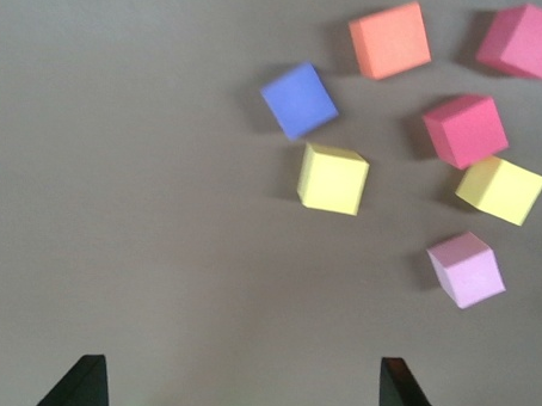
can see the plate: no
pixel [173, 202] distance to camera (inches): 23
